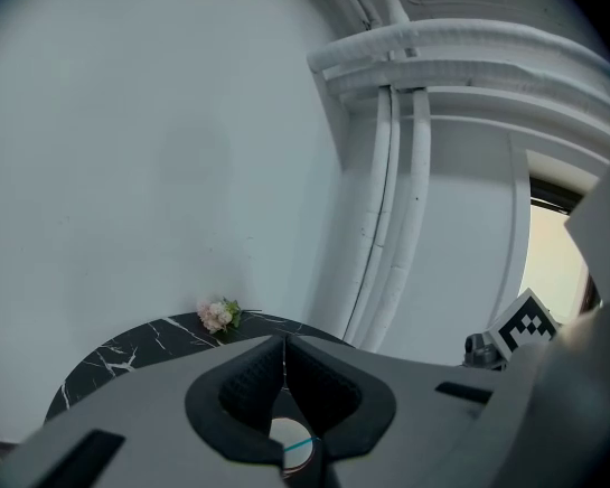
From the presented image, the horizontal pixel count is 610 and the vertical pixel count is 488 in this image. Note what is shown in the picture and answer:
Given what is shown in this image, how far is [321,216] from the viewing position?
1.068 m

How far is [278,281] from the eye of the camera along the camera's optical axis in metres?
0.854

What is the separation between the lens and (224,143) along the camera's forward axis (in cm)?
49.6

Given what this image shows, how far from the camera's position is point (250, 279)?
70.3cm

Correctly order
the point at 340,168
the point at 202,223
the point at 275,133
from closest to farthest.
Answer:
the point at 202,223, the point at 275,133, the point at 340,168

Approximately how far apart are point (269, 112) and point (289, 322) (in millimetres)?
880

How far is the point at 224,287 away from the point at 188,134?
551 millimetres

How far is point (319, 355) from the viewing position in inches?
2.90

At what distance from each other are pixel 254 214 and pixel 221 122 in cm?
36.2

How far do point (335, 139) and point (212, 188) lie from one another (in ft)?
2.961

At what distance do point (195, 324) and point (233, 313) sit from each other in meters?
0.136

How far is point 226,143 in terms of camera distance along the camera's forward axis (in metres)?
0.502

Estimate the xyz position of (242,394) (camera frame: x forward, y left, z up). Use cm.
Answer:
(5.6, 2.6, -6.7)

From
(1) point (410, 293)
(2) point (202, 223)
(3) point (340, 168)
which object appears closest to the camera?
(2) point (202, 223)

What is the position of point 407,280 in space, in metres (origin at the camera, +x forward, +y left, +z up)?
(0.917, -0.606, -0.204)

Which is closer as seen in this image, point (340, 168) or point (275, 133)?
point (275, 133)

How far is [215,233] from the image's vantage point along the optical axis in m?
0.540

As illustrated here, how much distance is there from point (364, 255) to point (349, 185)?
0.574 meters

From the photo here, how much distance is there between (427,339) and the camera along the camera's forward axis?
81.7 cm

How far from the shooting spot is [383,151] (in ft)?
2.653

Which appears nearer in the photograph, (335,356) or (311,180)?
(335,356)

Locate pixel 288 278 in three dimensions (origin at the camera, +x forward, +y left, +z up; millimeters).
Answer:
(916, 91, -189)

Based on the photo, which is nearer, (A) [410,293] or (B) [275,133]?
(B) [275,133]
